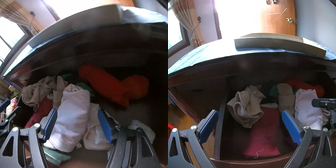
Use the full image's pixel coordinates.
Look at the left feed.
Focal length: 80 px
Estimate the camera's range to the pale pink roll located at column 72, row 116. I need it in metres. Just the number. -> 0.125
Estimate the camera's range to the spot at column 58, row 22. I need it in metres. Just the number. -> 0.124
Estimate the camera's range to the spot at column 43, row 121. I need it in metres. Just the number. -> 0.075
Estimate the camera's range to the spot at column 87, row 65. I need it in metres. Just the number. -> 0.209
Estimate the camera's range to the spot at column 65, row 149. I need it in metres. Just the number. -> 0.111
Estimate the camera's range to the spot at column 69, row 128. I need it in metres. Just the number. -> 0.119
